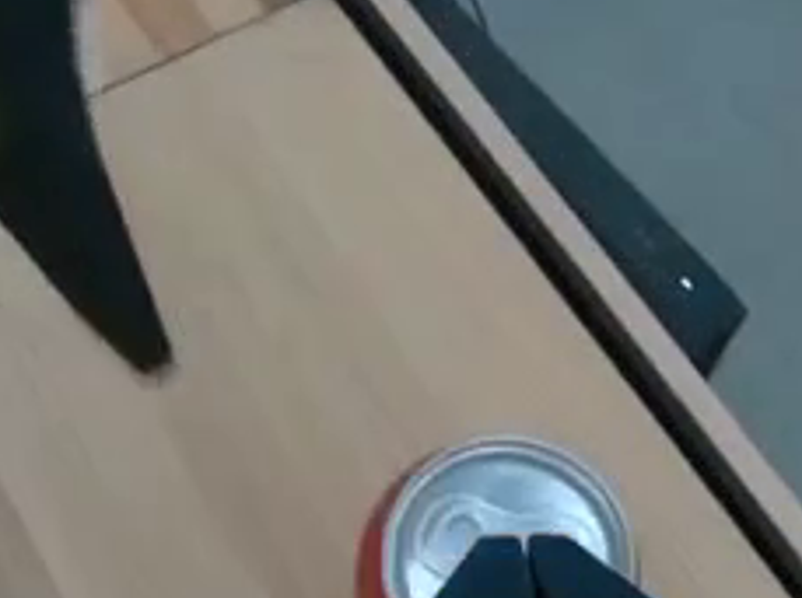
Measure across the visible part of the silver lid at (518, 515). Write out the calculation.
Actual size ≈ 5.3 cm
Endpoints: (382, 545), (615, 494)
Apparent size = √((615 − 382)² + (545 − 494)²) = 239 px
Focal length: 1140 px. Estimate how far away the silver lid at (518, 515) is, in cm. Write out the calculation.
Distance = focal length × actual size ÷ apparent size = 1140 × 5.3 ÷ 239 = 25.3 cm
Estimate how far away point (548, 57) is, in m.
1.537
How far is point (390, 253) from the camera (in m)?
0.407
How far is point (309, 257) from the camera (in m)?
0.405
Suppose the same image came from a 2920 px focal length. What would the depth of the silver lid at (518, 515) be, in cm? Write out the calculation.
Distance = focal length × actual size ÷ apparent size = 2920 × 5.3 ÷ 239 = 64.8 cm
